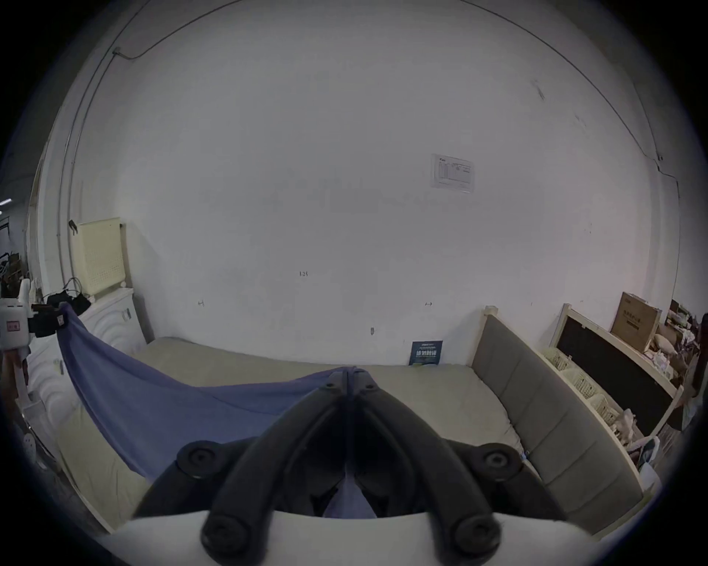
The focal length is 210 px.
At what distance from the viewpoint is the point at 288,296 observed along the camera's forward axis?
973 millimetres

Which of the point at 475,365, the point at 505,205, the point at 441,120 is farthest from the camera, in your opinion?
the point at 475,365

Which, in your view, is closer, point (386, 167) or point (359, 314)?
point (386, 167)

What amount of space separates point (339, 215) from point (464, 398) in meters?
0.979

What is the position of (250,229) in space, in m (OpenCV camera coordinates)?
(-0.488, -0.254, 0.888)

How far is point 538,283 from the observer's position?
93.6cm

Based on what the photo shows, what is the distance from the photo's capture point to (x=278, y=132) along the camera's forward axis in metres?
0.760

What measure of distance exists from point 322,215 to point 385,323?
586 mm

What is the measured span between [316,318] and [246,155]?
87.3cm

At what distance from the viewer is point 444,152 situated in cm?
78.1

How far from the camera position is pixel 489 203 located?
0.836 m

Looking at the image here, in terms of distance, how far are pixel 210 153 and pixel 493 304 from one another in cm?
170.0

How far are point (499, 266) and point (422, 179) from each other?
1.955 ft

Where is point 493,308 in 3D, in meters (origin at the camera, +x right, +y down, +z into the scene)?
(0.712, 0.127, 0.913)

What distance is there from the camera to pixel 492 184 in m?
0.809

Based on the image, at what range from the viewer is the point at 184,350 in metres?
0.935

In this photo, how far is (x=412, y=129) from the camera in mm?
756

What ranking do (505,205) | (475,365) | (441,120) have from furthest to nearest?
(475,365)
(505,205)
(441,120)

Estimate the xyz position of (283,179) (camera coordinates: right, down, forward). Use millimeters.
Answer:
(-315, -465, 828)

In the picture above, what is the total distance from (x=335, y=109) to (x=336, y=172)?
0.317 meters

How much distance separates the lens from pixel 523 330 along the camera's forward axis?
3.340 ft

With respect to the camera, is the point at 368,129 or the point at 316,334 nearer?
the point at 368,129

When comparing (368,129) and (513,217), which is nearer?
(368,129)
